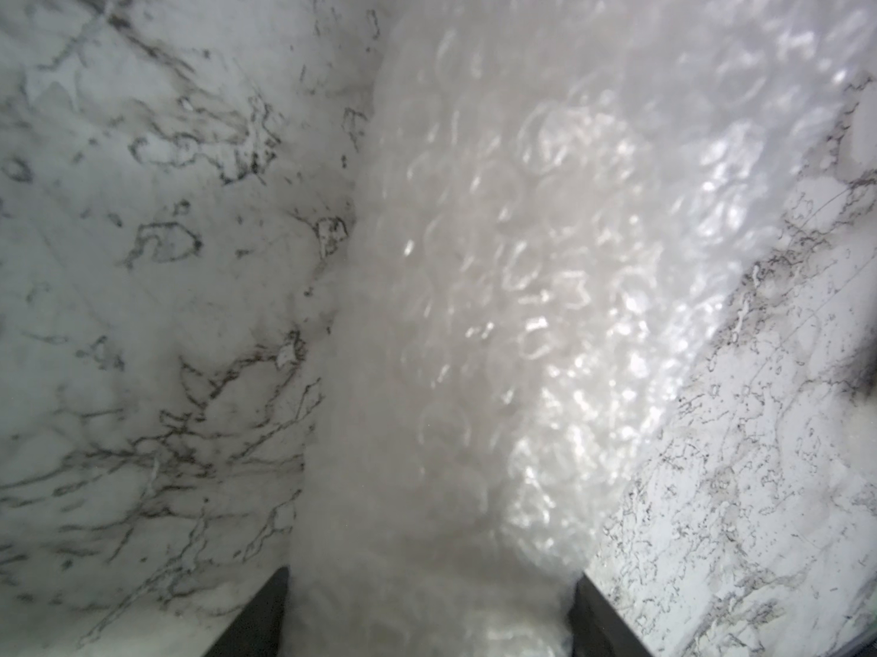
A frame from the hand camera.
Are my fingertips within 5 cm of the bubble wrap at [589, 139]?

Nope.

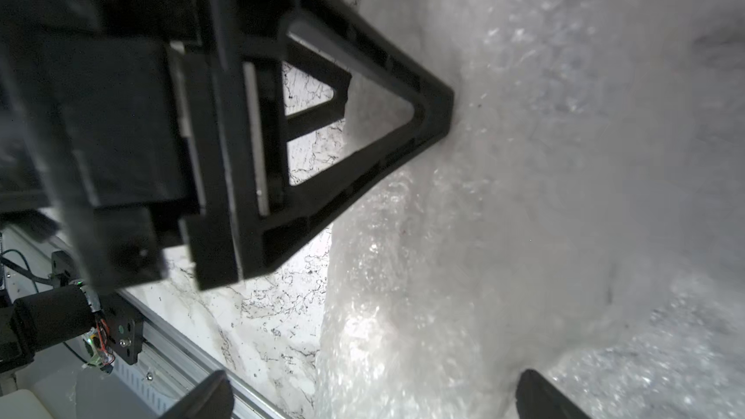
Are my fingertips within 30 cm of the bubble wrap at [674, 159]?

Yep.

